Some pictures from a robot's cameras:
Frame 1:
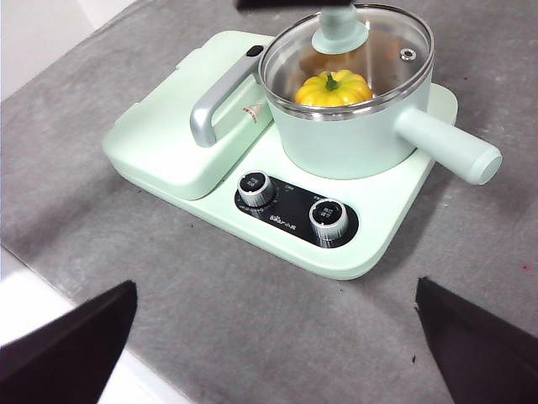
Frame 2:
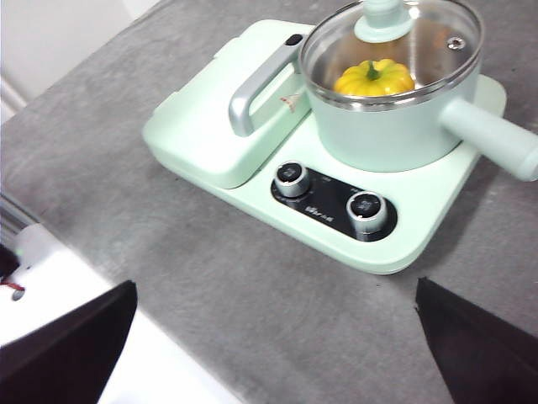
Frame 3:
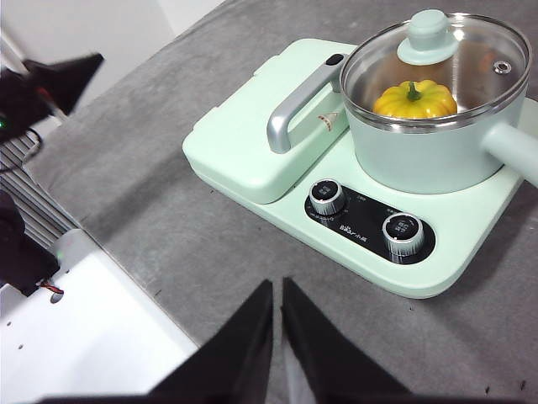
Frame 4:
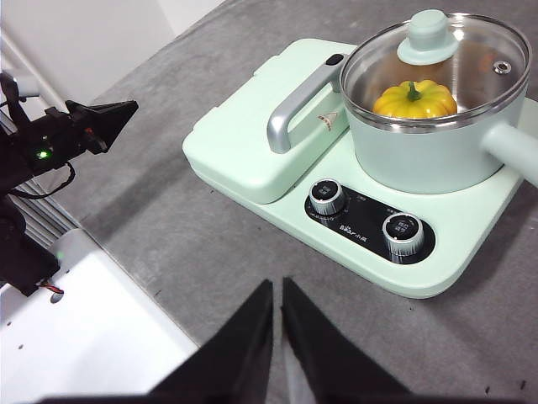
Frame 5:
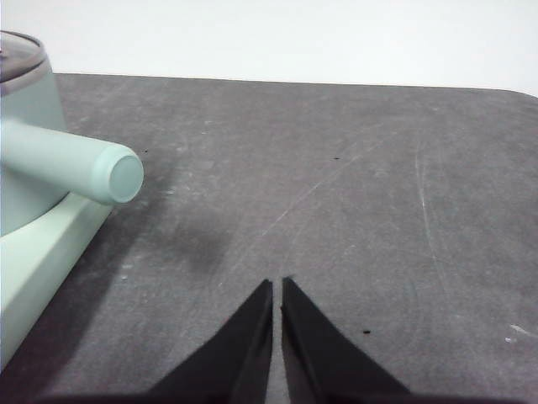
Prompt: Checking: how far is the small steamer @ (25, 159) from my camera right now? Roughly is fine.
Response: Approximately 20 cm.

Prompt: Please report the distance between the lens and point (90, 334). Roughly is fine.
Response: Approximately 24 cm.

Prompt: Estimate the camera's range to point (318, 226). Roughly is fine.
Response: Approximately 34 cm.

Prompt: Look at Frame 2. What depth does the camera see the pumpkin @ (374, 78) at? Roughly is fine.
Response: Approximately 37 cm.

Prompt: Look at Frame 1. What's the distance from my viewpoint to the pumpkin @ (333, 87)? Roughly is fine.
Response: Approximately 38 cm.

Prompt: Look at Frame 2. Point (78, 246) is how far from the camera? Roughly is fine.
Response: Approximately 50 cm.

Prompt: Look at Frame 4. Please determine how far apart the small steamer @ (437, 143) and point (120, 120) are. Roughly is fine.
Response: Approximately 38 cm.

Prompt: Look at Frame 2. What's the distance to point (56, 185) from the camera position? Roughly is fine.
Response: Approximately 59 cm.

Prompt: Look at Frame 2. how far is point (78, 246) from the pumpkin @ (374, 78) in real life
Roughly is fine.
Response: Approximately 42 cm.

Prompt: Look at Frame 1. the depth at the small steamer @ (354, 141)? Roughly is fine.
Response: Approximately 33 cm.

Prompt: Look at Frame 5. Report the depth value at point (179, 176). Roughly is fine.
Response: Approximately 40 cm.

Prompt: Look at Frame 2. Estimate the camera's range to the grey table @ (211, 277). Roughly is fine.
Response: Approximately 42 cm.

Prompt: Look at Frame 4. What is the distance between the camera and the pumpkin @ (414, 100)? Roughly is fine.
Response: Approximately 37 cm.

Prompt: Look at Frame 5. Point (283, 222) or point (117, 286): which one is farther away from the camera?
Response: Point (283, 222).

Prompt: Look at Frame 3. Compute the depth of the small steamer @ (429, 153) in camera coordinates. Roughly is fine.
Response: Approximately 32 cm.

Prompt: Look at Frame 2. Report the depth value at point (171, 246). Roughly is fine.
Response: Approximately 46 cm.

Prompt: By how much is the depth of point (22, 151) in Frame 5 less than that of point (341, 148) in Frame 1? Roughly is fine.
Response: 14 cm.

